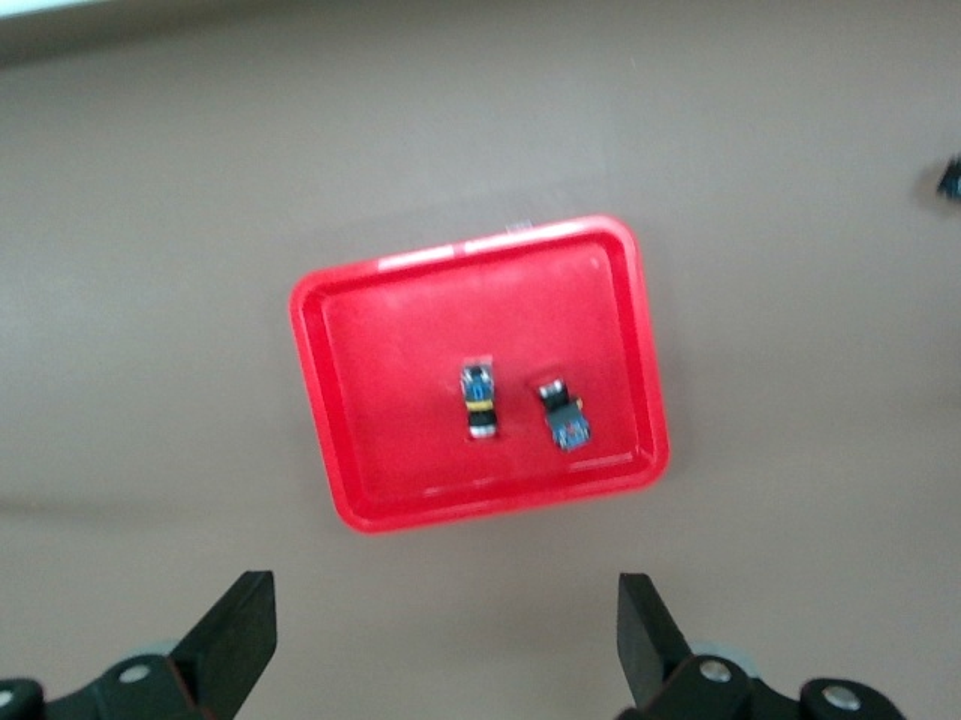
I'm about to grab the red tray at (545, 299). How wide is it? Roughly 33.6 centimeters
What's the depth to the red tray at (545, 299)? Roughly 57.4 centimeters
